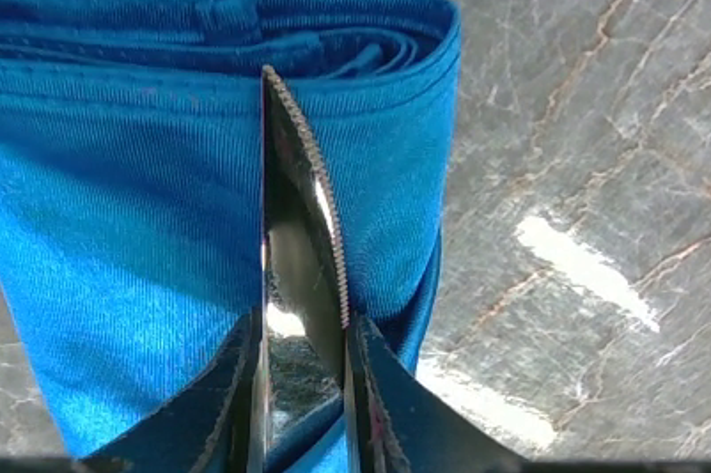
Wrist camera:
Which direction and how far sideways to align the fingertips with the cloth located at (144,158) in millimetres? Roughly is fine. Left by 30 mm.
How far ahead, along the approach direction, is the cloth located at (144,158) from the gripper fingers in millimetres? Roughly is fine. 15 mm.
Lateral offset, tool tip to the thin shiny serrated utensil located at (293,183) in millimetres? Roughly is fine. Left by 2 mm.
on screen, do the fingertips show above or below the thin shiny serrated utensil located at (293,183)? Below.
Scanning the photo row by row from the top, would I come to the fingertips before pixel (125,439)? Yes.
